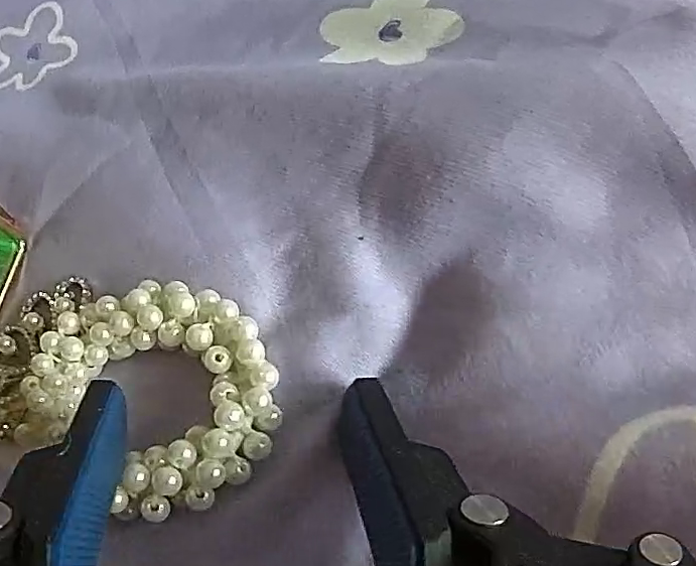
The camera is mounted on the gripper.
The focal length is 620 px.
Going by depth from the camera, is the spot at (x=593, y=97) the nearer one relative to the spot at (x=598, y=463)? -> No.
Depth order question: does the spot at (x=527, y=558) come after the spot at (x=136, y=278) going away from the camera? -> No.
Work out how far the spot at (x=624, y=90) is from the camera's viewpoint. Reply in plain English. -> Judging by eye, the spot at (x=624, y=90) is 12.9 centimetres from the camera.
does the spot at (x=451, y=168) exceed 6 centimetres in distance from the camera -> Yes.
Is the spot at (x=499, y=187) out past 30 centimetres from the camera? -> No.
